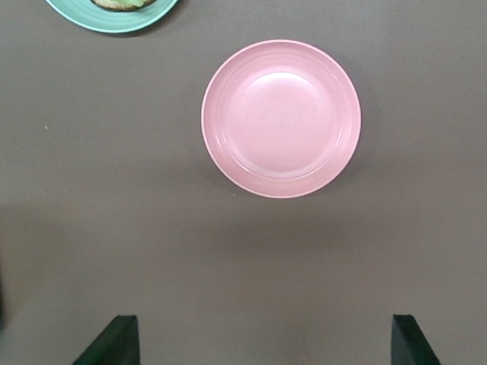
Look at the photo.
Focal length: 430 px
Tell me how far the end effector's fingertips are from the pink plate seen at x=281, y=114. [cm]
about 41.0 cm

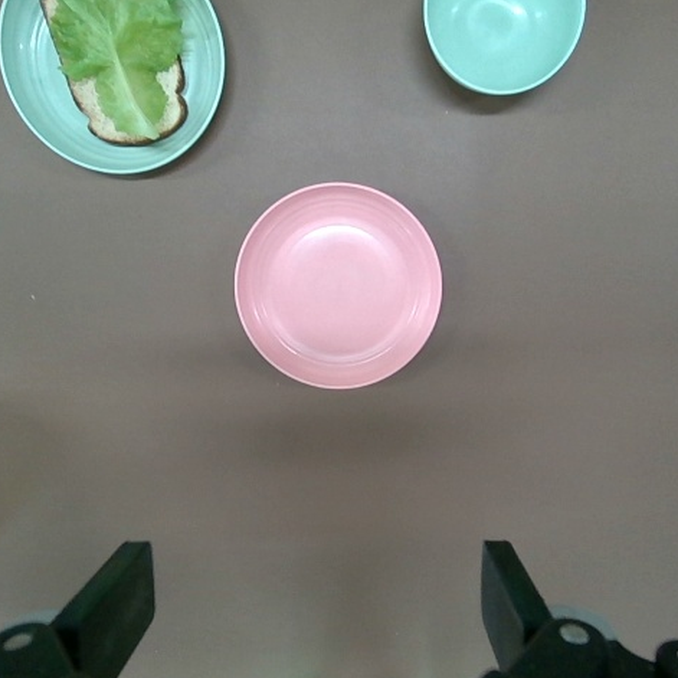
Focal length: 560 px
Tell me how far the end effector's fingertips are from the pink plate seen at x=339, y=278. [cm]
about 41.0 cm

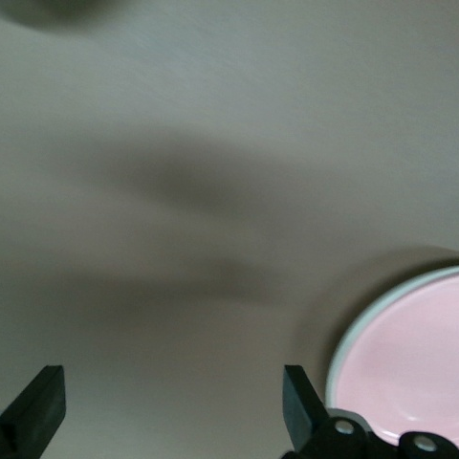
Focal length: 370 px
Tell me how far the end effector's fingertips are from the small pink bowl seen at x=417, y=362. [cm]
about 23.2 cm

